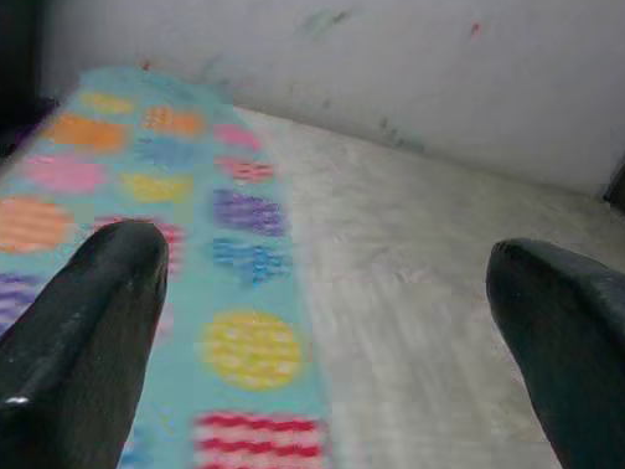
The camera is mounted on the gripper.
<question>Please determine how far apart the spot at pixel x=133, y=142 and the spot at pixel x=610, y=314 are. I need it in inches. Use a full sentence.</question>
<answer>As the crow flies, the spot at pixel x=133, y=142 to the spot at pixel x=610, y=314 is 40.5 in.</answer>
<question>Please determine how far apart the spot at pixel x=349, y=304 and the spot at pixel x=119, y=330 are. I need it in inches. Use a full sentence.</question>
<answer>As the crow flies, the spot at pixel x=349, y=304 to the spot at pixel x=119, y=330 is 28.4 in.</answer>
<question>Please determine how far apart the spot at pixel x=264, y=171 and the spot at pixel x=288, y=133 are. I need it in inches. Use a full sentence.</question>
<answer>As the crow flies, the spot at pixel x=264, y=171 to the spot at pixel x=288, y=133 is 12.1 in.</answer>
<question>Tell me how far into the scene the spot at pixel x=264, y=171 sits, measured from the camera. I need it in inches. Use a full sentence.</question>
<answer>The spot at pixel x=264, y=171 sits 43.0 in from the camera.</answer>
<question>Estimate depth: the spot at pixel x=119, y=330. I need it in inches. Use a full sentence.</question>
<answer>In this image, the depth of the spot at pixel x=119, y=330 is roughly 3.0 in.</answer>
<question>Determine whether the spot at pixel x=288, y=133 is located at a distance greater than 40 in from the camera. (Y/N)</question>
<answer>Y</answer>
